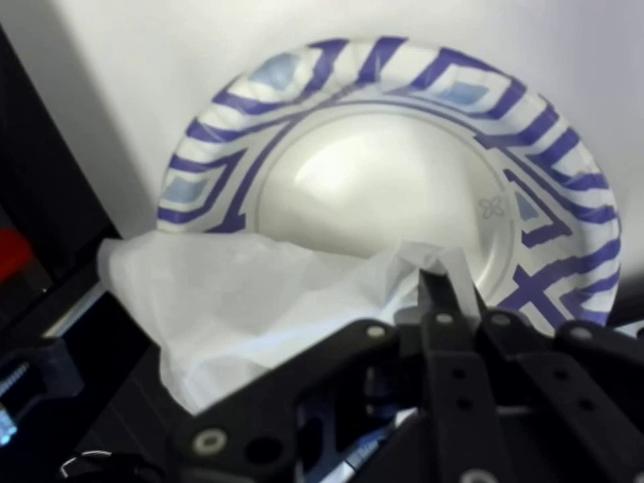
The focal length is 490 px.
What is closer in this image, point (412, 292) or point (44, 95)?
point (412, 292)

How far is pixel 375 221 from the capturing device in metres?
0.19

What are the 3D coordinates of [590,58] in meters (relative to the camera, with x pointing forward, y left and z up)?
(0.144, -0.081, 0.055)

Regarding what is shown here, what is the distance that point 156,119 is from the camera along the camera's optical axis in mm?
184

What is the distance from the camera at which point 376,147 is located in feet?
0.57

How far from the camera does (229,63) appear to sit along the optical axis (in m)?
0.17

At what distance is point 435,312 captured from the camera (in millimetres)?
130

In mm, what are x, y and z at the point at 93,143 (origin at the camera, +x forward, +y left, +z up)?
(194, 87, 38)

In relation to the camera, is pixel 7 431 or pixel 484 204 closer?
pixel 7 431

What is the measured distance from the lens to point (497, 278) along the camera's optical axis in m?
0.18

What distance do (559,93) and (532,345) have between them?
85mm

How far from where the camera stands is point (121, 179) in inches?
7.89

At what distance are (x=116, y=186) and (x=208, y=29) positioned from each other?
0.08 metres

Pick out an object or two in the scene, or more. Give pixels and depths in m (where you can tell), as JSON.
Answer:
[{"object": "tissue", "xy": [248, 302]}, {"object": "bowl", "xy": [375, 171], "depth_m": 0.178}]

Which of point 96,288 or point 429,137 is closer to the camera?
point 429,137

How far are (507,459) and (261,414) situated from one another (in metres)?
0.04

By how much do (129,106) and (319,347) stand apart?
0.12m

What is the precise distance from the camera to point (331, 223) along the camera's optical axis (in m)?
0.19
